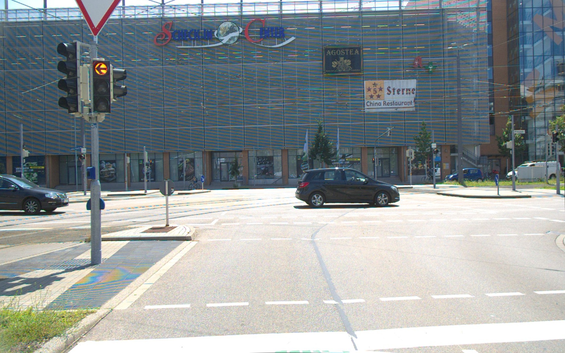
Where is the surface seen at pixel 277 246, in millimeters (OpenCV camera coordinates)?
(-211, 1434, 9807)

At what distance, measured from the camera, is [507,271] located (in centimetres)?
725

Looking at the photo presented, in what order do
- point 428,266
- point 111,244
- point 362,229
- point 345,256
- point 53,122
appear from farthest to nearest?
point 53,122 → point 362,229 → point 111,244 → point 345,256 → point 428,266

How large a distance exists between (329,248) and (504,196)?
16931mm

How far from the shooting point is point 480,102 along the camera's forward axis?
63.2 m

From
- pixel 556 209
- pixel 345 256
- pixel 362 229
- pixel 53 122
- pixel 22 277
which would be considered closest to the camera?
pixel 22 277

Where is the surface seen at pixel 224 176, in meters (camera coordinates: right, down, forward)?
(-8.74, 0.32, 66.39)

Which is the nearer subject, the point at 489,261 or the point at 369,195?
the point at 489,261

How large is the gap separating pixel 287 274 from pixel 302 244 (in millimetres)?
2693

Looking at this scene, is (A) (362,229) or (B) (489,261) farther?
(A) (362,229)

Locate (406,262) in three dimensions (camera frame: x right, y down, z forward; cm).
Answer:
(201, 143, 803)

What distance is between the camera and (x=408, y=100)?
63285 millimetres

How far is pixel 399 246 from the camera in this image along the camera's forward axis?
970cm

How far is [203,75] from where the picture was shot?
63835 mm

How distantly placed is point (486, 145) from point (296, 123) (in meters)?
28.3

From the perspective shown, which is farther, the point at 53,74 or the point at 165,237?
the point at 53,74

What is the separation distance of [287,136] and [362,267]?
56.2 metres

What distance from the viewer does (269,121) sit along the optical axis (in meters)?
63.7

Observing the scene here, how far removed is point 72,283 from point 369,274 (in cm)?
421

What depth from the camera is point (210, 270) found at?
24.3 ft

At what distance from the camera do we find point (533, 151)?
6711 centimetres

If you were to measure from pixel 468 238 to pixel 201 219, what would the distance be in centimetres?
804

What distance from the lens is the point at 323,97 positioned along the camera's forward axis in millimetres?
63610
